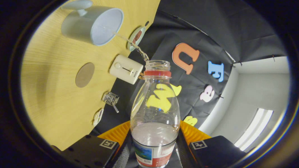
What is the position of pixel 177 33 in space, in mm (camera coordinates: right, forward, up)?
(275, 773, 586)

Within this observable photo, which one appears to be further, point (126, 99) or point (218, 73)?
point (218, 73)

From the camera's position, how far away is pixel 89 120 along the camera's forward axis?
1.429 feet

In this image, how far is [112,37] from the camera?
0.147m

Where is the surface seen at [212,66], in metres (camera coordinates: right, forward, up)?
(0.796, 0.952, 0.264)

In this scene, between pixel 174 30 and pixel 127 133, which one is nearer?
pixel 127 133

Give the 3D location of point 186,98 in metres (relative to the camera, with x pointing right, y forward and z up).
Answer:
(0.426, 0.977, -0.197)

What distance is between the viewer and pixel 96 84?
1.228ft

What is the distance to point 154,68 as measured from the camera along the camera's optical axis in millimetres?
93

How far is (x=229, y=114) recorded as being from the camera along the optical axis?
1103 millimetres

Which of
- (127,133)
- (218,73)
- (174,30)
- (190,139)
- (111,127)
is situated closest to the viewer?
(190,139)

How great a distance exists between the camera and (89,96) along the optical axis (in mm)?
351

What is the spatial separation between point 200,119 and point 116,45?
4.615 feet

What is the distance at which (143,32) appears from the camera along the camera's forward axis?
20.94 inches

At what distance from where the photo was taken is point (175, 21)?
2.390ft

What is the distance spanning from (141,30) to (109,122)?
40.01 inches

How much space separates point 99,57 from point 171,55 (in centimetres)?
69.2

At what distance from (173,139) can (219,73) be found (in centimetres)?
132.7

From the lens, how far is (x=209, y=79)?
38.69 inches

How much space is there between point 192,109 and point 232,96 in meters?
1.024

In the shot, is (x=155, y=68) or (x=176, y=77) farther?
(x=176, y=77)

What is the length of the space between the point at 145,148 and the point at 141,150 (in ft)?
0.034

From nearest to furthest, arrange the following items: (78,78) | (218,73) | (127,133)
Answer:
(127,133) < (78,78) < (218,73)
